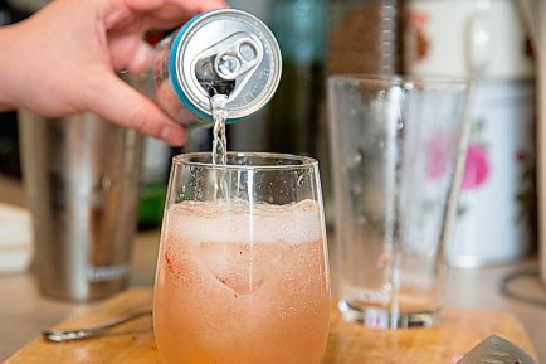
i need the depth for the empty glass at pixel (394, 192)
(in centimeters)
97.9 centimeters.
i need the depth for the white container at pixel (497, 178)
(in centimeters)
116.3 centimeters.
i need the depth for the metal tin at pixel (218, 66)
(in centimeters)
78.1 centimeters.
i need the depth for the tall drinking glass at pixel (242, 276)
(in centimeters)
75.7 centimeters.
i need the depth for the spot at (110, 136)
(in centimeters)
102.5 centimeters.
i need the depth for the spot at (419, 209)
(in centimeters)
98.1 centimeters.
